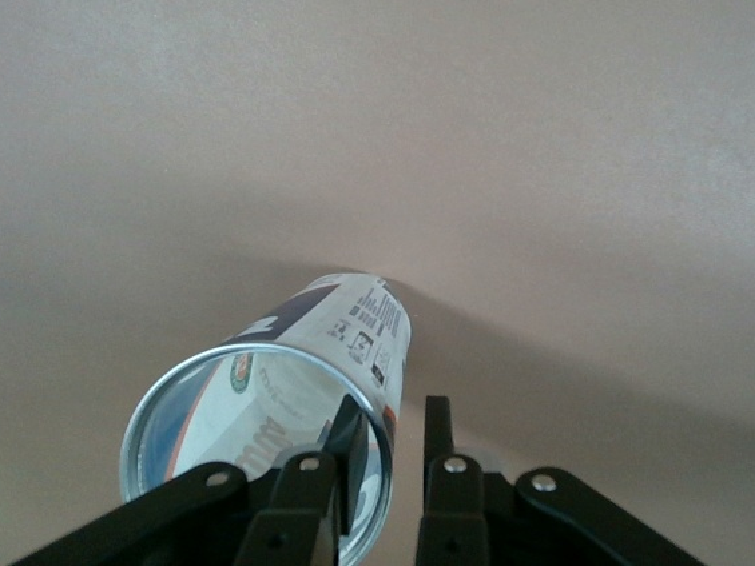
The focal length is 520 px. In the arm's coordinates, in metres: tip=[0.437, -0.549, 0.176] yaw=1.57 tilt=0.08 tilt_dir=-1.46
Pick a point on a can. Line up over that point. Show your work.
Can: at (261, 395)
Spot straight below the gripper: (395, 446)
Offset right in the picture ≈ -0.067 m
Offset up in the picture ≈ -0.005 m, after correcting for the viewing angle (in raw pixels, the point is above the landing spot)
Picture right, in the arm's axes = (cos(yaw), sin(yaw)) = (cos(1.57), sin(1.57)) = (0.001, 1.000)
Picture up, in the arm's axes = (-sin(yaw), cos(yaw)) = (-1.000, 0.001)
Move = offset right * picture right + offset up * picture up = -0.067 * (0.001, 1.000) + (-0.005) * (-1.000, 0.001) = (0.005, -0.067) m
Target = tip + move = (0.437, -0.549) + (0.005, -0.067) = (0.442, -0.616) m
Length of the move = sqrt(0.005^2 + (-0.067)^2) = 0.067 m
Lined up before moving (within 0.02 m)? 0.067 >= 0.02, so no
